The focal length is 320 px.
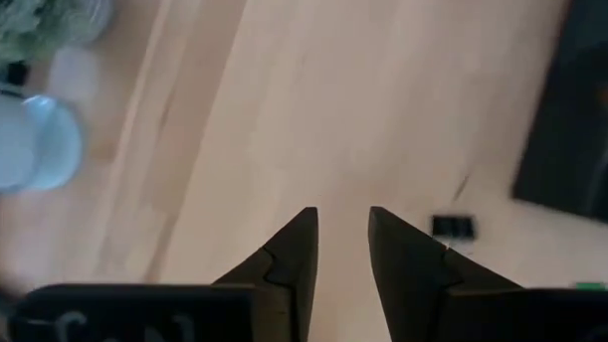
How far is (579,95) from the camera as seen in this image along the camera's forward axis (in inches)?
9.53

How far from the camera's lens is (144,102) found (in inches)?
13.04

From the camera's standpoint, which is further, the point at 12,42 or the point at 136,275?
the point at 136,275

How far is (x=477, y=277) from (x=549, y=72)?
0.867 feet

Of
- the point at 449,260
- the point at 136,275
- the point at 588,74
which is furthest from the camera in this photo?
the point at 136,275

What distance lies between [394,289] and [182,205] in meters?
0.277

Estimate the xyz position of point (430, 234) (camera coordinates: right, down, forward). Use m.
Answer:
(0.106, 0.053, 0.269)

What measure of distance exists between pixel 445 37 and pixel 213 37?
21.4 centimetres

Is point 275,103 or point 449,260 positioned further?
point 275,103

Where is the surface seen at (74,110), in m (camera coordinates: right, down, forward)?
(-0.250, -0.065, 0.350)

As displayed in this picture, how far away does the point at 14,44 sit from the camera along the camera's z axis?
26.1cm

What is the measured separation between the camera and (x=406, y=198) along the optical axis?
273mm

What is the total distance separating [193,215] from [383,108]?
20.5 centimetres

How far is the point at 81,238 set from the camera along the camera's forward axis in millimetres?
344

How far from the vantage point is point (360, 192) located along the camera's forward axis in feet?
0.924

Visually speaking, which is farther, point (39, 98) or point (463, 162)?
point (39, 98)

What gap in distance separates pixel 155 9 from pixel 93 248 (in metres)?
0.258

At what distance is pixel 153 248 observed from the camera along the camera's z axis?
324 millimetres

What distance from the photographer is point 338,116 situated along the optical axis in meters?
0.288

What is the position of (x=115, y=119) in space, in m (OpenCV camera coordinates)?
(-0.197, -0.054, 0.338)

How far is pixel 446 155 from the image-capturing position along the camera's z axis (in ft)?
0.877

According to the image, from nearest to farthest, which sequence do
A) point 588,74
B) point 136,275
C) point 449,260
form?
point 449,260, point 588,74, point 136,275

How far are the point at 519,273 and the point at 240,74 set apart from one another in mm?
297
